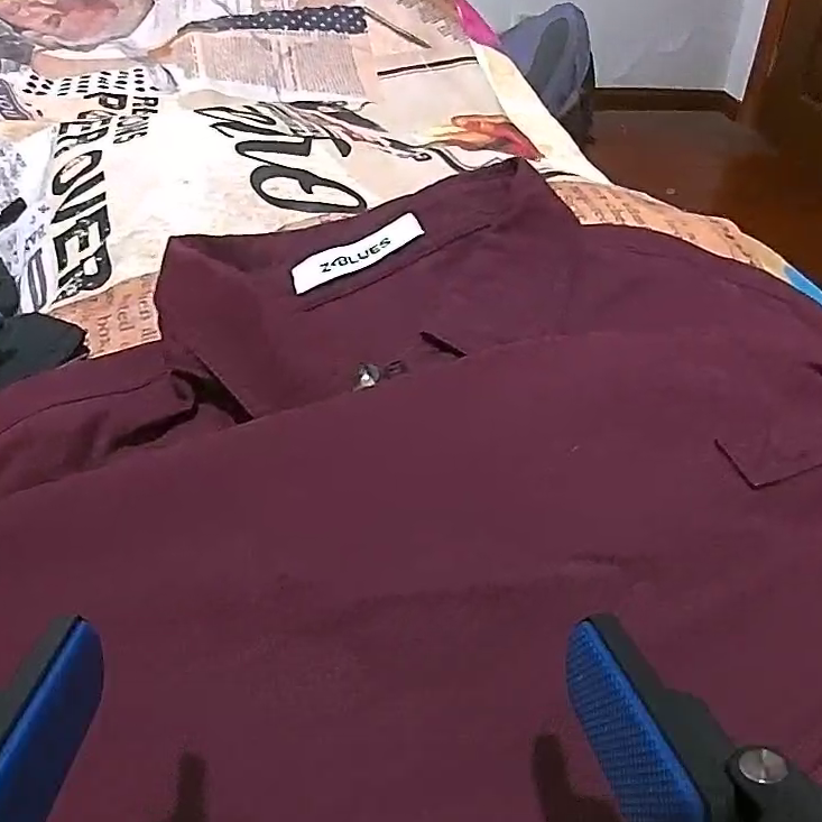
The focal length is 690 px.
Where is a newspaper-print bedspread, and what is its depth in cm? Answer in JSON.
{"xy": [67, 131], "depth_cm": 42.3}
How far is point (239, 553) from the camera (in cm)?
21.1
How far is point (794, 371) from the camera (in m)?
0.233
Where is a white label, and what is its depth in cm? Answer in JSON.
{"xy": [335, 264], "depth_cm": 30.2}
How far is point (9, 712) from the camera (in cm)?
8.0
